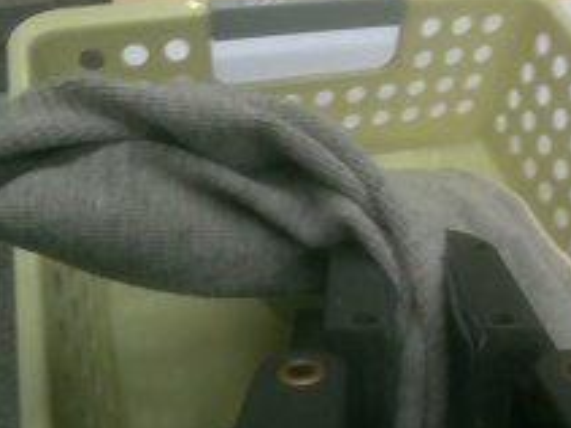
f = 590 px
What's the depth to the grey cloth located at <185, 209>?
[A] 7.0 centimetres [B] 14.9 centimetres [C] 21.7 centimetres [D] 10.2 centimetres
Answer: D
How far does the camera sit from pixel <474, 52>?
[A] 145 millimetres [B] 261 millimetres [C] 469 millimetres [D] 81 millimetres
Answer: B
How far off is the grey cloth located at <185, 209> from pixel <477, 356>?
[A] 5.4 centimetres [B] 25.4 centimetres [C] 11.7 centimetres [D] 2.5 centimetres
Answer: A
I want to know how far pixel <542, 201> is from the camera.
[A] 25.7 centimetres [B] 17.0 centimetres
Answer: A
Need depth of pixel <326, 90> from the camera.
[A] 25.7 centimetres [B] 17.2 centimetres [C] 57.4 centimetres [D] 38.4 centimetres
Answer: A
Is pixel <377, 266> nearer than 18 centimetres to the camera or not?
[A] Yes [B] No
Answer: A
